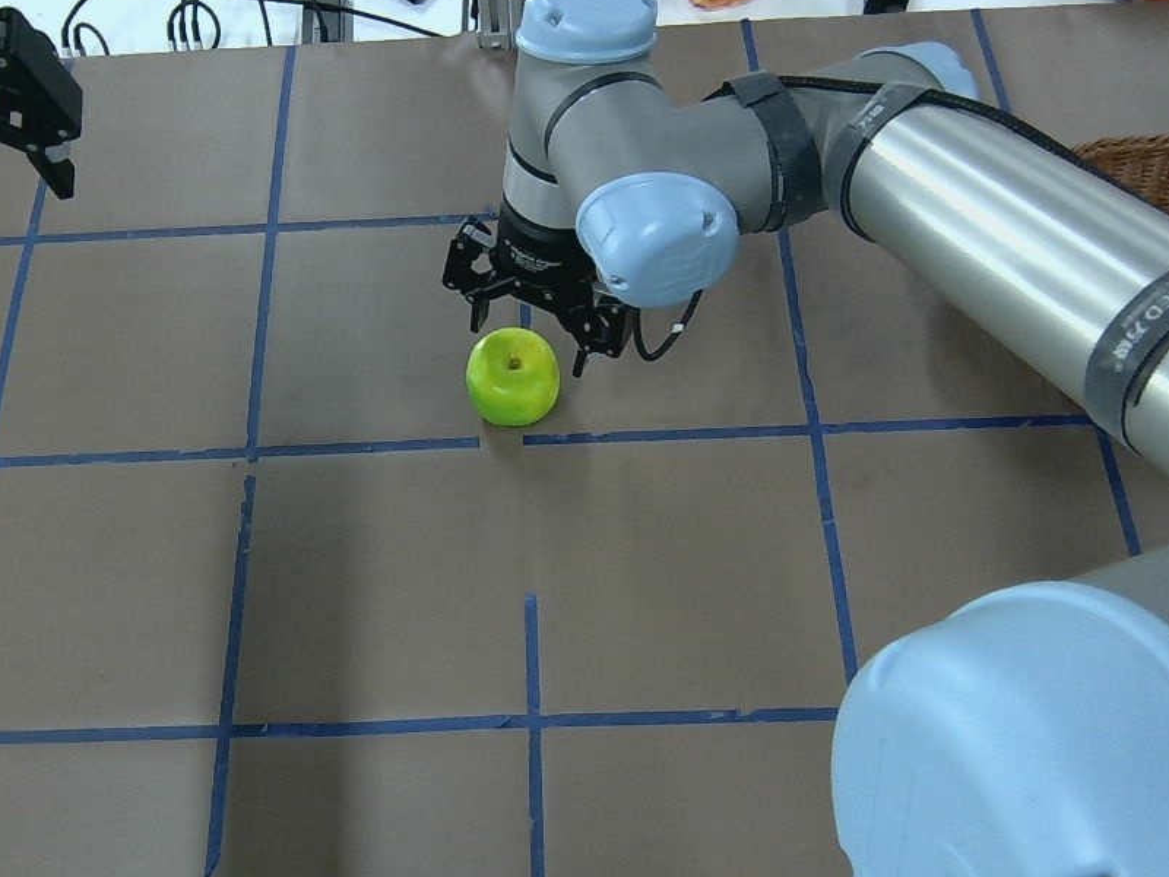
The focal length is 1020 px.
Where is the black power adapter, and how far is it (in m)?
(328, 6), 1.179 m
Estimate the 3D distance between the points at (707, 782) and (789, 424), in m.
0.309
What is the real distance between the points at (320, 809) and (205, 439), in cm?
33.6
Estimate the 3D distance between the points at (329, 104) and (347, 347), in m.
0.288
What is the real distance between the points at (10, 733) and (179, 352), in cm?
35.4
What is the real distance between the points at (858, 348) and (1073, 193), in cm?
50.0
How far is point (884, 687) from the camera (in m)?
0.259
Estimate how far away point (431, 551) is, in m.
0.845
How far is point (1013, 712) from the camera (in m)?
0.221
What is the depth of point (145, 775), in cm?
78.4
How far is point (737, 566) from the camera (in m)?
0.831
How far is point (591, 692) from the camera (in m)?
0.793
